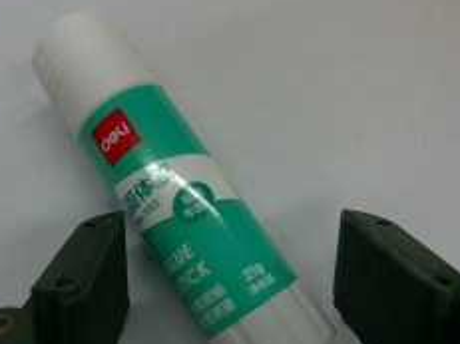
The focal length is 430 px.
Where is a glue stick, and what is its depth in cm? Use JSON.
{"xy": [267, 329], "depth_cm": 8.8}
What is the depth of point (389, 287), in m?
0.076
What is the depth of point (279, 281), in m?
0.091
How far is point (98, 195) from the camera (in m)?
0.119
